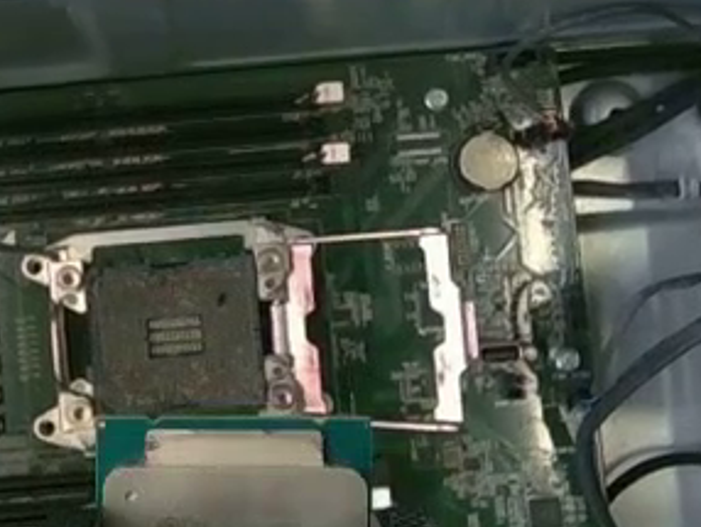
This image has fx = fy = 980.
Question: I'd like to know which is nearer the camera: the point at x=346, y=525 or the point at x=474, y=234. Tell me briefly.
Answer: Looks like the point at x=346, y=525.

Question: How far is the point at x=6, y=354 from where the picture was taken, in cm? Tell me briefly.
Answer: Maybe 32.6 centimetres.

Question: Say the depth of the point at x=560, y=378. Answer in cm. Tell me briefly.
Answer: Roughly 35.7 centimetres from the viewpoint.

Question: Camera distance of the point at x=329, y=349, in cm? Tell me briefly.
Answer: The camera is 34.4 centimetres from the point at x=329, y=349.

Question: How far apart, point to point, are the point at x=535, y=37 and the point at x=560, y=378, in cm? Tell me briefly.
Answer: I'd say 11.7 centimetres.

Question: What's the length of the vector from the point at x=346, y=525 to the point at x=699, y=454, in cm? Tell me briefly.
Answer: Close to 24.3 centimetres.

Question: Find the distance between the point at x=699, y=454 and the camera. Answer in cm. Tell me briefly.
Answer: Maybe 37.1 centimetres.

